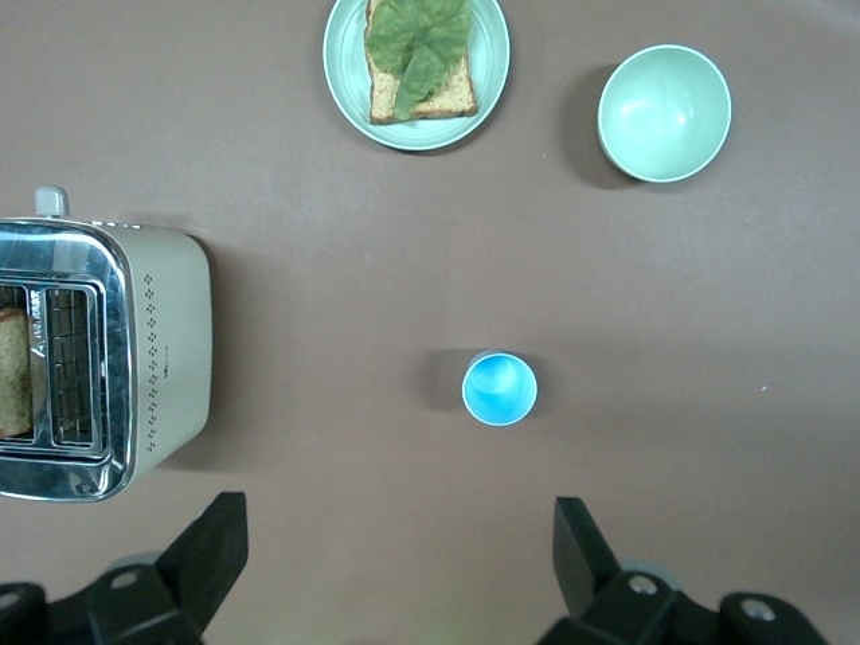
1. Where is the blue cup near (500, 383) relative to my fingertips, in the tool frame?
Right: 3.4 in, then down: 1.6 in, then forward: 17.3 in
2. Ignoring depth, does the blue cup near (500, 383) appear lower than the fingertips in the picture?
No
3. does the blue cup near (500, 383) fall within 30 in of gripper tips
Yes
